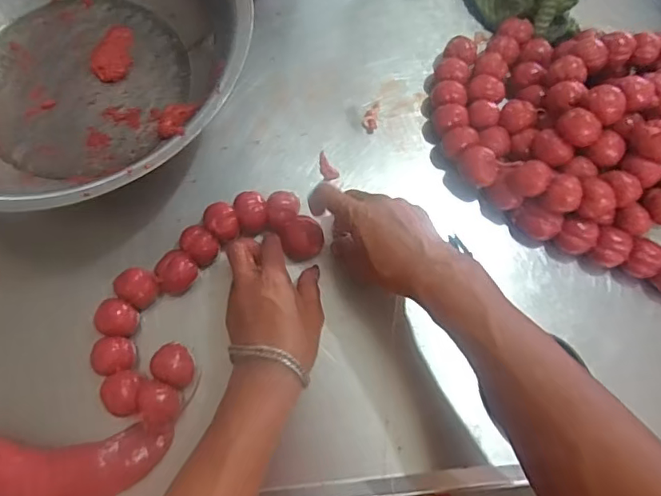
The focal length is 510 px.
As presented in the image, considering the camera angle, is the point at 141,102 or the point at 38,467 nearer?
the point at 38,467

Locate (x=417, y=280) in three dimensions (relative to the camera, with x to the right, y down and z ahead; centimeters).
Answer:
(6.3, 2.3, 40.9)

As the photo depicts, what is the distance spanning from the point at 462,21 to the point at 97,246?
49.2 cm

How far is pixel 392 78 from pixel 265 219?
23.0cm

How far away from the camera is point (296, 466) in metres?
0.46

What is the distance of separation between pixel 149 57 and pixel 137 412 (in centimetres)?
38.0

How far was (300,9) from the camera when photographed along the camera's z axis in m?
0.59

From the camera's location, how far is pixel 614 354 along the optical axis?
533 mm

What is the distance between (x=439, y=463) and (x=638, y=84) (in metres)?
0.42

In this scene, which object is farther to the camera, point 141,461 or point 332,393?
point 332,393

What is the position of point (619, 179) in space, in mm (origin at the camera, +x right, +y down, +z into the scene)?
(263, -67, 508)

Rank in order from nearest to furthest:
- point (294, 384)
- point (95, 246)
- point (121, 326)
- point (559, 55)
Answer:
1. point (294, 384)
2. point (121, 326)
3. point (95, 246)
4. point (559, 55)

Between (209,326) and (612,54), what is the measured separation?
19.55 inches

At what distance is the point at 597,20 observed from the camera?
65.0 centimetres

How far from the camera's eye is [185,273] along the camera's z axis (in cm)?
47.1

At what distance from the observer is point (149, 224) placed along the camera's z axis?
1.676ft

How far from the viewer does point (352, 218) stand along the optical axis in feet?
1.44

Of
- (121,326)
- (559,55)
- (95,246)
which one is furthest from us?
(559,55)

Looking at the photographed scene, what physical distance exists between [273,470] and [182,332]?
0.474 feet

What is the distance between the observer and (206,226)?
47.6 centimetres

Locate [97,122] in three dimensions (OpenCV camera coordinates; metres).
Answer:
(-0.257, -0.138, 0.522)

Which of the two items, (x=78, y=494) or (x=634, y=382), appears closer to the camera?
(x=78, y=494)

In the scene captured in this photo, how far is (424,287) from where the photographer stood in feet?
1.33
